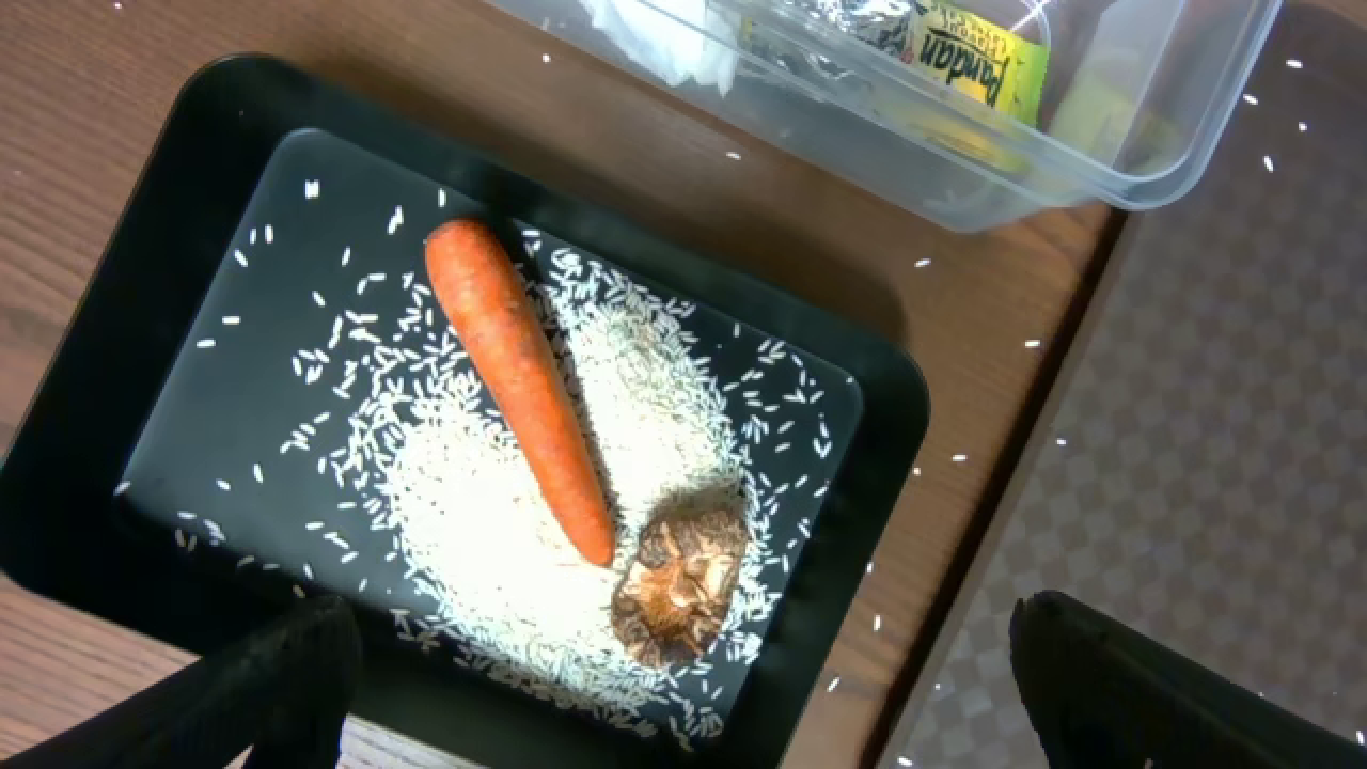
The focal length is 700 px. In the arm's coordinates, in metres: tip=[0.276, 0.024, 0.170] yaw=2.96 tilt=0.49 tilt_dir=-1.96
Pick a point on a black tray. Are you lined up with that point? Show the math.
Black tray: at (144, 391)
Where the gripper would land: (633, 480)
Gap right in the picture ≈ -0.179 m
Gap up in the picture ≈ 0.031 m
Picture right, in the arm's axes = (cos(yaw), sin(yaw)) = (cos(2.96), sin(2.96)) = (-0.984, 0.181)
Picture up, in the arm's axes = (-sin(yaw), cos(yaw)) = (-0.181, -0.984)
Move = gap right * picture right + gap up * picture up = -0.179 * (-0.984, 0.181) + 0.031 * (-0.181, -0.984) = (0.171, -0.063) m
New position = tip + move = (0.276, 0.024) + (0.171, -0.063) = (0.447, -0.039) m
Distance to move = sqrt(0.171^2 + (-0.063)^2) = 0.182 m
Lined up (within 0.02 m)? 0.182 >= 0.02, so no
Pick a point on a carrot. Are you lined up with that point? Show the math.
Carrot: at (473, 274)
Where the gripper would land: (633, 480)
Gap right in the picture ≈ -0.057 m
Gap up in the picture ≈ 0.074 m
Picture right, in the arm's axes = (cos(yaw), sin(yaw)) = (cos(2.96), sin(2.96)) = (-0.984, 0.181)
Picture up, in the arm's axes = (-sin(yaw), cos(yaw)) = (-0.181, -0.984)
Move = gap right * picture right + gap up * picture up = -0.057 * (-0.984, 0.181) + 0.074 * (-0.181, -0.984) = (0.043, -0.083) m
New position = tip + move = (0.276, 0.024) + (0.043, -0.083) = (0.319, -0.059) m
Distance to move = sqrt(0.043^2 + (-0.083)^2) = 0.093 m
Lined up (within 0.02 m)? 0.093 >= 0.02, so no
